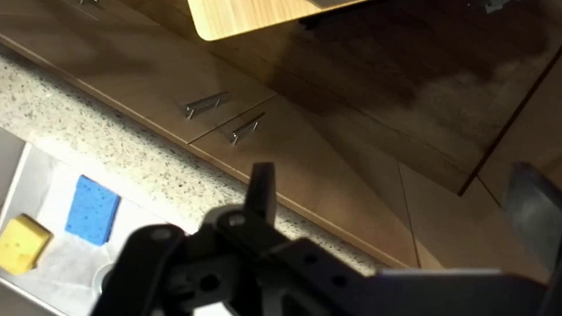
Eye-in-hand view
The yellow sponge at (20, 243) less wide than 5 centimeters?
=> No.
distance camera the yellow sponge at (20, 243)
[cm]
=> 77.1
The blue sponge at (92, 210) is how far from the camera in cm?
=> 73.8
